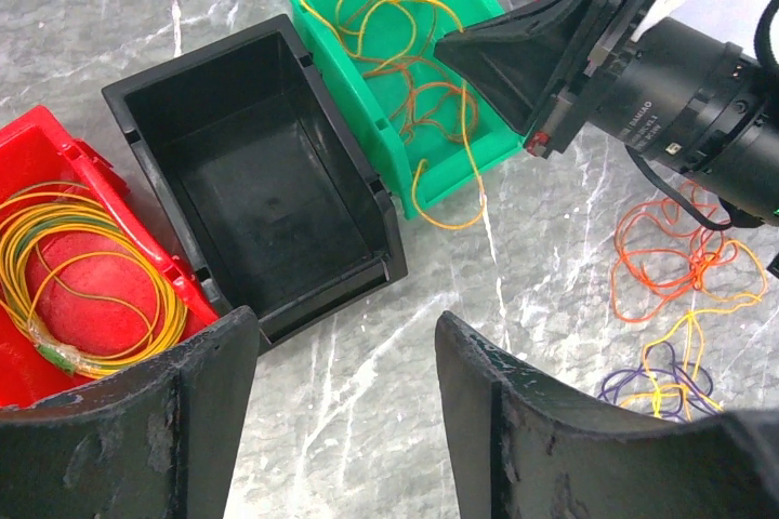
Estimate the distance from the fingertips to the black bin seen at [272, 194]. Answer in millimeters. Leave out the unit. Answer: 221
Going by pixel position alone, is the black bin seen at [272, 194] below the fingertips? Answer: no
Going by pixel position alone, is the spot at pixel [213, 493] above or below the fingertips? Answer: below
